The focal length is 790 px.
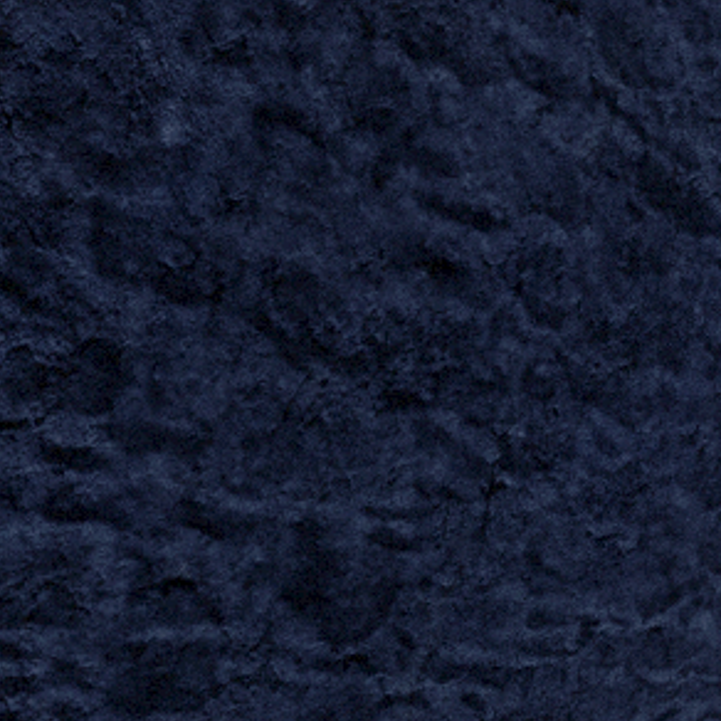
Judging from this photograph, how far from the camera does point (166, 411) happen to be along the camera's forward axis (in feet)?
6.14

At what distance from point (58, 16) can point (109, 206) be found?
36 cm

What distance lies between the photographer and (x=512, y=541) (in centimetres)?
245

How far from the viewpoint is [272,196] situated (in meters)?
1.91

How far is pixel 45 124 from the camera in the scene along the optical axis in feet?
5.48

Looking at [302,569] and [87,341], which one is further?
[302,569]

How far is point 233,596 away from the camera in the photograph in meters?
2.03

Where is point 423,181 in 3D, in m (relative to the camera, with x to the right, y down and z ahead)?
(0.17, -0.45, 2.08)

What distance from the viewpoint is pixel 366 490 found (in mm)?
2164

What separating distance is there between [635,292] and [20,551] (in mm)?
1905

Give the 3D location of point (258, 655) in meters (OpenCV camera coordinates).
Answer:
(-0.28, 0.81, 2.10)

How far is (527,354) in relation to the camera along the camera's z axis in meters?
2.35

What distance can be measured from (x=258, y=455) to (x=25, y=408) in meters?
0.54

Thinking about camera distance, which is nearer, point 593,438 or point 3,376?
point 3,376

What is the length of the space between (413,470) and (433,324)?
0.42 metres

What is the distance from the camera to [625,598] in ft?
9.08

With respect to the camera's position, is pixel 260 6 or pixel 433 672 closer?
pixel 260 6

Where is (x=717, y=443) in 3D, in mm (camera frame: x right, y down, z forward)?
(1332, 317, 2850)

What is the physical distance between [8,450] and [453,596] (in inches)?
52.6

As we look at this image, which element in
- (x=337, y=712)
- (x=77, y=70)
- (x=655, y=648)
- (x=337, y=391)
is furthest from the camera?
(x=655, y=648)

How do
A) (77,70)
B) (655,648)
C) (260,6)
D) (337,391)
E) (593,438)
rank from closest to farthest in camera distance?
(77,70)
(260,6)
(337,391)
(593,438)
(655,648)

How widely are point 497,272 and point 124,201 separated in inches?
40.0

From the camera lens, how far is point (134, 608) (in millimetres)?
1913
